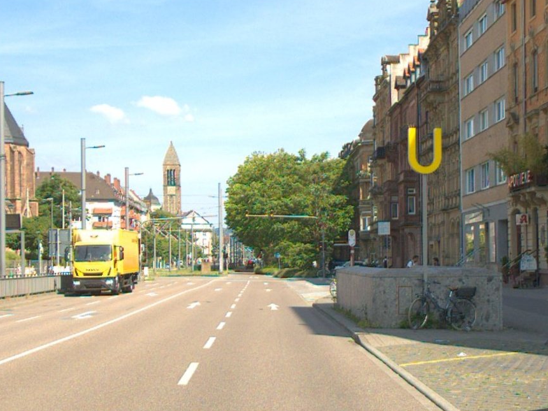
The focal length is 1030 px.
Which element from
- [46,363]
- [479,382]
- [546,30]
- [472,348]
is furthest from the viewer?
[546,30]

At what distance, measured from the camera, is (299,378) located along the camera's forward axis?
13755 millimetres

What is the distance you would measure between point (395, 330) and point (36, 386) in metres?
10.8

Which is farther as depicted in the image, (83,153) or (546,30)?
(83,153)

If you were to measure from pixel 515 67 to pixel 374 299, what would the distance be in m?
33.0

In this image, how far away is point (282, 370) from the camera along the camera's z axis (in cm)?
1463

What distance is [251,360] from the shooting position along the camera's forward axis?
1618 cm

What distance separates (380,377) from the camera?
13.8 meters

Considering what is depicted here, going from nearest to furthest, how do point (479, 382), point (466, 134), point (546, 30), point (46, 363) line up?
point (479, 382) < point (46, 363) < point (546, 30) < point (466, 134)

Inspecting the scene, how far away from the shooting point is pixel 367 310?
25.2 m

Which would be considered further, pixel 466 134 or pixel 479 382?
pixel 466 134

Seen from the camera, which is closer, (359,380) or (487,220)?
(359,380)

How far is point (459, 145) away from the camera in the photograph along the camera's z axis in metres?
70.5

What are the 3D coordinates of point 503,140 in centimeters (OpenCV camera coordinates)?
(1287, -348, 5798)

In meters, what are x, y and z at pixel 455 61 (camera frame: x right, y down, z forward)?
(12.76, -9.61, 72.73)

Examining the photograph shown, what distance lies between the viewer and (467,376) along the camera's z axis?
13853 mm

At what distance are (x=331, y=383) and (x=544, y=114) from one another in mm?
38982

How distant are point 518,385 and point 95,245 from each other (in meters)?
41.8

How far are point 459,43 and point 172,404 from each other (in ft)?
202

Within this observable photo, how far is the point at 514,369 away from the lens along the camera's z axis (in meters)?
14.7

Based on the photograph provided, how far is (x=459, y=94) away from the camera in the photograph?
70.0 m

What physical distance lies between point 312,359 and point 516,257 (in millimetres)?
38427

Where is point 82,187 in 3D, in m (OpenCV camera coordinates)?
(-11.82, -1.03, 63.67)
